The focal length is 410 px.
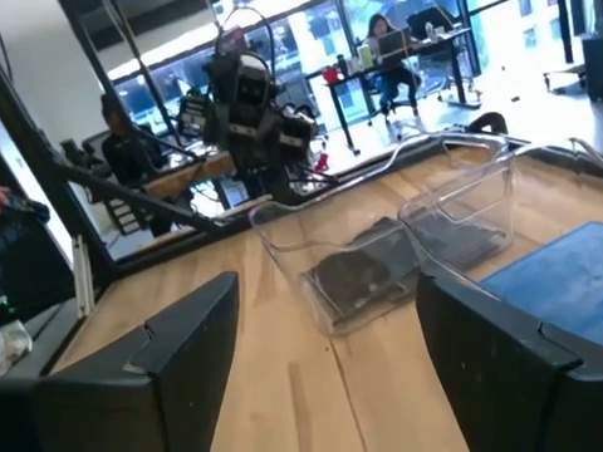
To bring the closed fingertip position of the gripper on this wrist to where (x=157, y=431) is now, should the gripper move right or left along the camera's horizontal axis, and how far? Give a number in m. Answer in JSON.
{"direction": "left", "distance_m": 0.030}

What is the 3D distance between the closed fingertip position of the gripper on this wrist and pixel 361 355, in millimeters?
262

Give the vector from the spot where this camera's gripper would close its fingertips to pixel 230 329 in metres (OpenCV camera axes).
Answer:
(-0.026, 0.006, -0.014)

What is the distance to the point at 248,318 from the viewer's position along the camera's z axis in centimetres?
47.0

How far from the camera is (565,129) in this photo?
9.227 feet

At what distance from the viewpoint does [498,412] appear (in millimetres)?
72

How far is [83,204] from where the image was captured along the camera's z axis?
717 millimetres

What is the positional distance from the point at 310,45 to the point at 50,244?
3512 millimetres

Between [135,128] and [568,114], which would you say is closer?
[135,128]

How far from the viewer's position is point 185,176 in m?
1.70

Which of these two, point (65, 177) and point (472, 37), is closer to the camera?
point (65, 177)

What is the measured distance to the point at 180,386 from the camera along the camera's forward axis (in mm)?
66

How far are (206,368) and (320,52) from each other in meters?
4.09

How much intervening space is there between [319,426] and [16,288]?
73.4cm

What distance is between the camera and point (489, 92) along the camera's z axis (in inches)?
157.02

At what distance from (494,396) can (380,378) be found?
0.26m

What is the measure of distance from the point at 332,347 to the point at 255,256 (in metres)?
0.28

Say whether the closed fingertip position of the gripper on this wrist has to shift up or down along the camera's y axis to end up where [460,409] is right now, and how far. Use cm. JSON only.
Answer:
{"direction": "down", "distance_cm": 2.0}

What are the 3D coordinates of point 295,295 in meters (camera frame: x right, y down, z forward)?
(-0.007, 0.081, 0.475)

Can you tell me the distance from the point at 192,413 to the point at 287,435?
0.26 m

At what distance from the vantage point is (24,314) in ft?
2.55

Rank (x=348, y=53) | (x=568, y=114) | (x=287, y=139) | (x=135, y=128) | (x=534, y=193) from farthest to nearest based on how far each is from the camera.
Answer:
(x=348, y=53) > (x=568, y=114) > (x=135, y=128) > (x=287, y=139) > (x=534, y=193)

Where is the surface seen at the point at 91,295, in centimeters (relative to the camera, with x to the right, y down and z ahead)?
(-36.0, 11.9, 68.9)

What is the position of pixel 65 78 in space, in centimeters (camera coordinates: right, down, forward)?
(-197.5, -123.7, 337.1)

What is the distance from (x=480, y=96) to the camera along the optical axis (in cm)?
401.1

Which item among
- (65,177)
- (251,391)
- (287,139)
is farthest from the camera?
(65,177)
